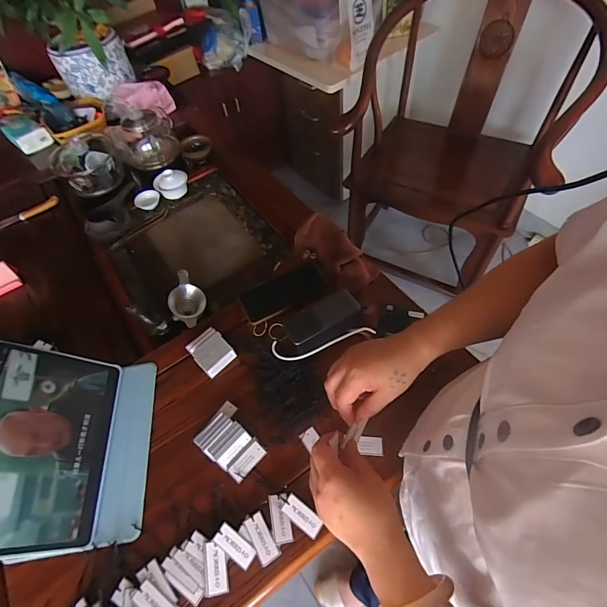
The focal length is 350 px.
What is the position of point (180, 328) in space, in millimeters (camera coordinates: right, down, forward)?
(-247, 50, 704)

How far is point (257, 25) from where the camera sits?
139.5 centimetres

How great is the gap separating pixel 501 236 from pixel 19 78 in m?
1.846

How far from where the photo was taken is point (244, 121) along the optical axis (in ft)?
5.428

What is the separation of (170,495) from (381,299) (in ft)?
1.500

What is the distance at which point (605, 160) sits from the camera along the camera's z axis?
50.77 inches

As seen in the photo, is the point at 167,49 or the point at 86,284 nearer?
the point at 86,284

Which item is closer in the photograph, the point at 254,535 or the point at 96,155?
the point at 254,535

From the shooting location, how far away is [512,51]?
45.07 inches

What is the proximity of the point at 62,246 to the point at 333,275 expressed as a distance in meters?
0.724

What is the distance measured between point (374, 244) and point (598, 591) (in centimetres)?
164.5

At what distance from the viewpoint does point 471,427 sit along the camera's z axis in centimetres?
29.4

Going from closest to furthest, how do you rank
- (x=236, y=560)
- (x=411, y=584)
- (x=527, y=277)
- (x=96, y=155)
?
1. (x=411, y=584)
2. (x=527, y=277)
3. (x=236, y=560)
4. (x=96, y=155)

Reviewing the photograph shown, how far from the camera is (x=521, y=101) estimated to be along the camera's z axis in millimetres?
1283

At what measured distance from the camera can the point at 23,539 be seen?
0.438 metres

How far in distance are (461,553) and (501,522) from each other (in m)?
0.134

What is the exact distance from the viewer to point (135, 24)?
1347 millimetres

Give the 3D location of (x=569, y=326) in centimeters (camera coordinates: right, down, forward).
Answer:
(15.6, 1.3, 20.5)

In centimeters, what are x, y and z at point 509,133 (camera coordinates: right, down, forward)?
(82.0, -67.8, 139.2)

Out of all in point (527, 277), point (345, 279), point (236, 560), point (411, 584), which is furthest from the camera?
point (345, 279)

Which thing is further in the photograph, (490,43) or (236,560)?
(490,43)

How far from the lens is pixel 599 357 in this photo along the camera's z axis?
0.186 metres

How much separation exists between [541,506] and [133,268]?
86.6 centimetres
